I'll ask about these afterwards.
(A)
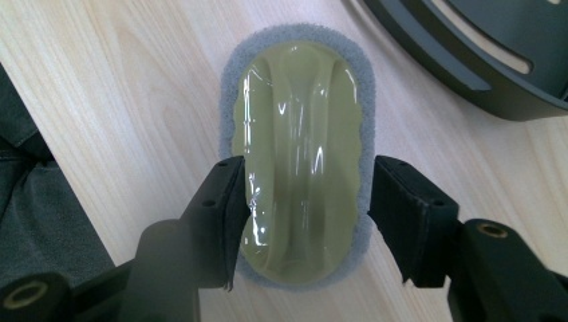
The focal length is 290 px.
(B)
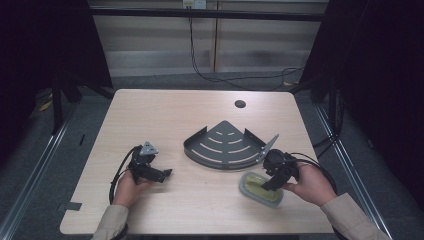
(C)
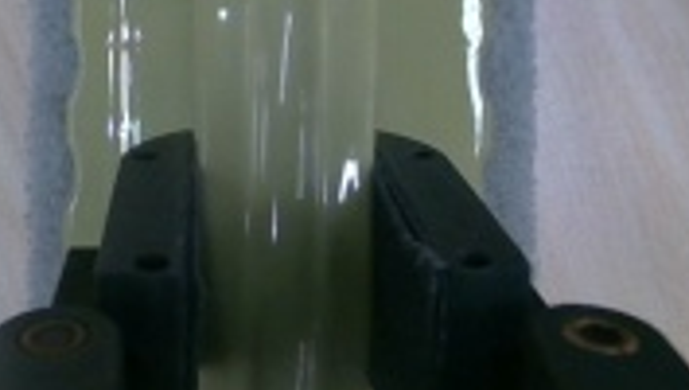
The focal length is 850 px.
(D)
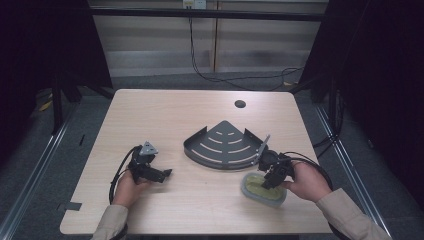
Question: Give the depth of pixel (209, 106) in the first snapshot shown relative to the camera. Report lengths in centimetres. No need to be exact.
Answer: Looks like 17 centimeters.

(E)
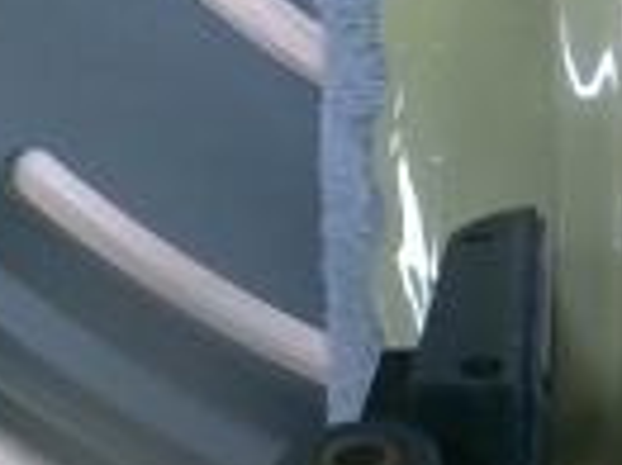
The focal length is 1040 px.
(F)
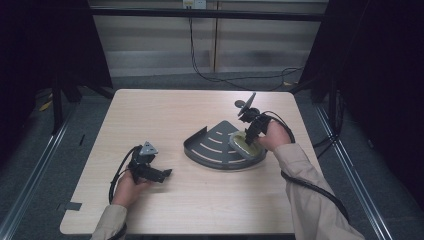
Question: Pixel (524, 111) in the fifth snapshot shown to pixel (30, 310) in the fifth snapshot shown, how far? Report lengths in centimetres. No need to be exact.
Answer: About 9 centimeters apart.

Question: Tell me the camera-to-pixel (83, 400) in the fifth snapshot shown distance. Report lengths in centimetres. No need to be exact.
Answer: It's 17 centimeters away.

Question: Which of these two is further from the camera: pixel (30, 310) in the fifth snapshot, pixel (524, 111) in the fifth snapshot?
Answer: Farther: pixel (30, 310) in the fifth snapshot

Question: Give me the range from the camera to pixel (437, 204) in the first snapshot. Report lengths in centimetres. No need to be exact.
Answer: The depth is 7 centimeters.

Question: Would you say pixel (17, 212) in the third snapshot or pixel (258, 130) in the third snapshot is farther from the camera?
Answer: Pixel (17, 212) in the third snapshot, by depth.

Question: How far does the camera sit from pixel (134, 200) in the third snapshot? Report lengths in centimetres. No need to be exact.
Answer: 9 centimeters.

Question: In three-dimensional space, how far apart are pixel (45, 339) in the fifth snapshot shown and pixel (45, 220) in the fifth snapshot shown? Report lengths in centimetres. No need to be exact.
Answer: roughly 2 centimeters

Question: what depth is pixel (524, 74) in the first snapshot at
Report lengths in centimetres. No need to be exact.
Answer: Approximately 16 centimeters.

